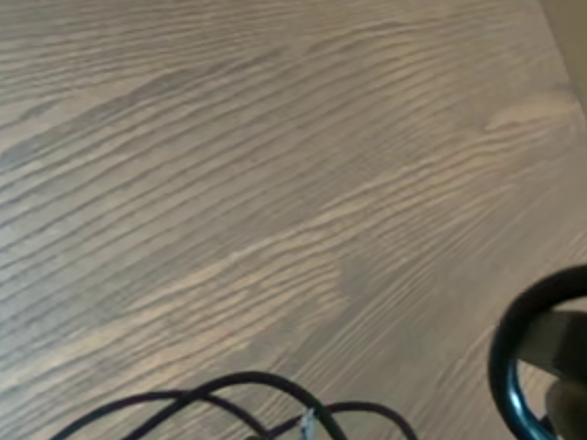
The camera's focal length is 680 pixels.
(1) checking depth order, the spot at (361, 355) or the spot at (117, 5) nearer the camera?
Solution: The spot at (117, 5)
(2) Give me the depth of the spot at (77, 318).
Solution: Around 0.349 m
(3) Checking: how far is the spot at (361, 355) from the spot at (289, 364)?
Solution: Around 0.070 m
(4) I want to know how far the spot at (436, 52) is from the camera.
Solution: Around 0.650 m
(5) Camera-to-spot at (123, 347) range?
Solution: Around 0.362 m
